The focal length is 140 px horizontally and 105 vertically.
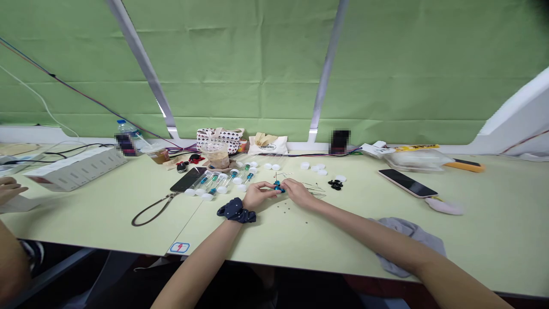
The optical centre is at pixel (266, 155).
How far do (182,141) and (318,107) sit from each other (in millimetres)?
762

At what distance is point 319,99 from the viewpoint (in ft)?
2.054

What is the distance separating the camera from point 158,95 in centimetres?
67.1

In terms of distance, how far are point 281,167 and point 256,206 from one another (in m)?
0.266

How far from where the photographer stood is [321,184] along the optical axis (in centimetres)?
49.5

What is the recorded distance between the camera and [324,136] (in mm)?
687

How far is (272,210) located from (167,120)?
805mm

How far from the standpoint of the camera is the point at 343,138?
675 mm

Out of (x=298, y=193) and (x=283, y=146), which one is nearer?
(x=298, y=193)

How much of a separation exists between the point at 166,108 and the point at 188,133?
0.679 ft

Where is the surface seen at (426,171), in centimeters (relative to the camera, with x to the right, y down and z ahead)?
(65.6, 8.6, 56.0)

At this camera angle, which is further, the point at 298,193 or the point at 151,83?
the point at 151,83

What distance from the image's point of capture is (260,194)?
388mm

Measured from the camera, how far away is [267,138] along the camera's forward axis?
0.672 meters

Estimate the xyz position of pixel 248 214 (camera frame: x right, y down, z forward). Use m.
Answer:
(-0.046, 0.195, 0.338)

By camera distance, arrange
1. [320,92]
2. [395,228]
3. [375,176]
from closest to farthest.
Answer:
[395,228] < [375,176] < [320,92]

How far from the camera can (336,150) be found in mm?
713

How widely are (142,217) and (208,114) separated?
0.590 metres

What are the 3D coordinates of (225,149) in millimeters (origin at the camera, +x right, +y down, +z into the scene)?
(-166, -28, 547)

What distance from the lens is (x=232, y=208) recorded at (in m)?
0.335

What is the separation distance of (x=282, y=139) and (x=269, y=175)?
0.878ft

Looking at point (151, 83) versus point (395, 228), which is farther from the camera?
point (151, 83)

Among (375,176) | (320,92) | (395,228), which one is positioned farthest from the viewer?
(320,92)
